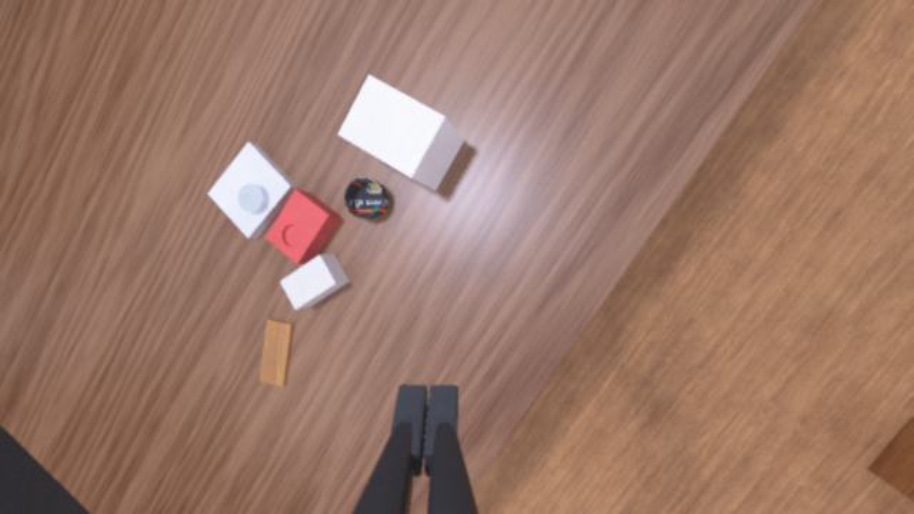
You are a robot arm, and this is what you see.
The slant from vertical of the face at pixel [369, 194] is 90 degrees.
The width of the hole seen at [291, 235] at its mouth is 1 inch.
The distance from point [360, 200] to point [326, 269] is 3 inches.
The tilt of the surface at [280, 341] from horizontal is 1 degree.
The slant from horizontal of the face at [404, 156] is 0 degrees.
